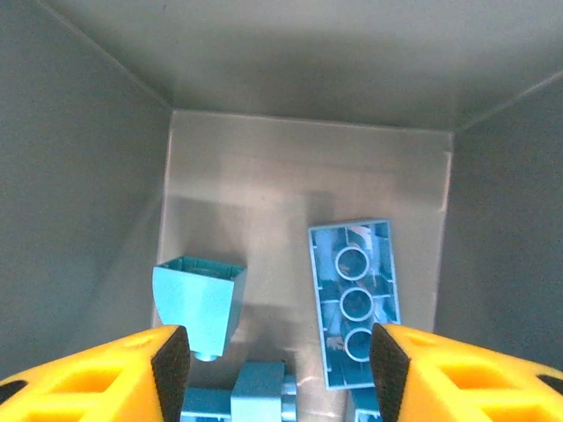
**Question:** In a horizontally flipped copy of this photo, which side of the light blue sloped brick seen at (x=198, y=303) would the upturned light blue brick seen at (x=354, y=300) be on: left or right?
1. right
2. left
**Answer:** 2

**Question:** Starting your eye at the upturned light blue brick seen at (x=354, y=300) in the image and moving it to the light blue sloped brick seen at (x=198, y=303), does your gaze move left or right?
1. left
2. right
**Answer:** 1

